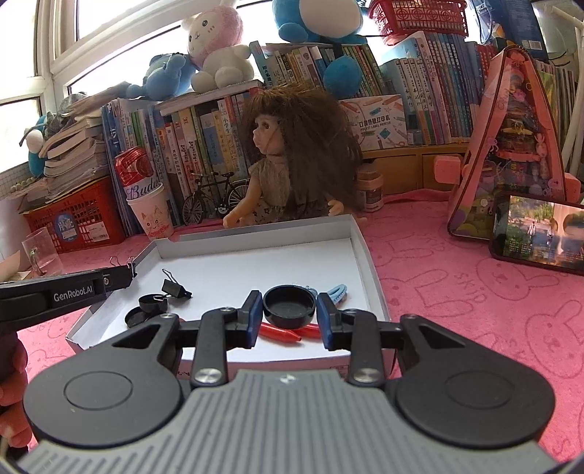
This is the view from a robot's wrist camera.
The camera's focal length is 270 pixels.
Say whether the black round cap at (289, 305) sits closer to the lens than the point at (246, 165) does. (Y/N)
Y.

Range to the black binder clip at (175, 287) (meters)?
0.283

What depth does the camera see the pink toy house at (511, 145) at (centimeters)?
23.0

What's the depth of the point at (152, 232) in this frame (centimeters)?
47.0

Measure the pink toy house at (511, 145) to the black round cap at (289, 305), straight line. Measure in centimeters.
31.1

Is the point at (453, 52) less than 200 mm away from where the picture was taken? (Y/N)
N.

